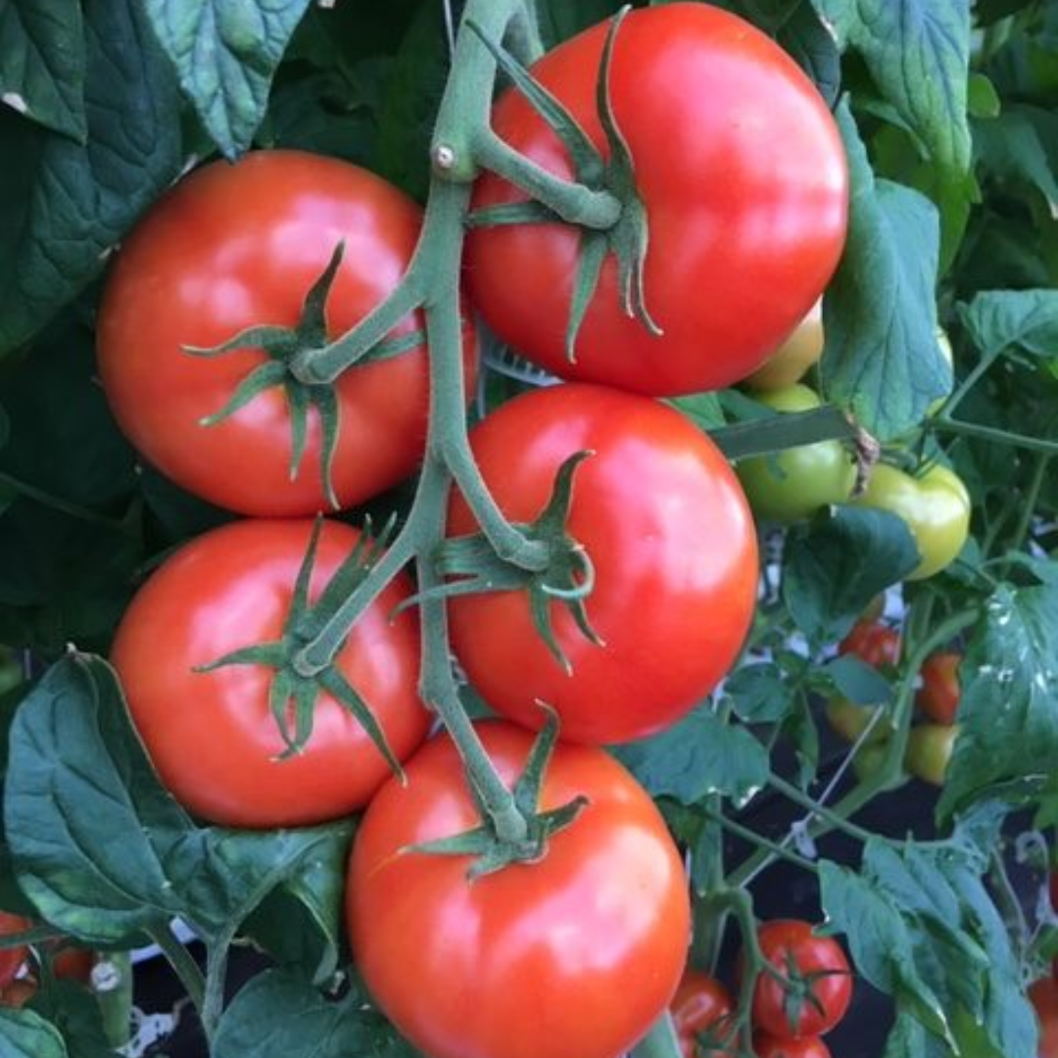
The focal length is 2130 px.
Prompt: Based on this photo, what's the distance between the tomato @ <241, 287> and the green leaf @ <884, 306>?
[1] 22 cm
[2] 15 cm
[3] 10 cm
Response: [2]

Prompt: Estimate the tomato @ <241, 287>'s real width, not how big it looks in the image.
[1] 31 cm
[2] 62 cm
[3] 8 cm
[4] 16 cm
Response: [3]

Prompt: Depth to the tomato @ <241, 287>, please.
[1] 68 cm
[2] 46 cm
Response: [2]

Prompt: 6.3 cm wide hole, the unripe green tomato @ <796, 468> pass or not
[1] Yes
[2] No
Response: [1]

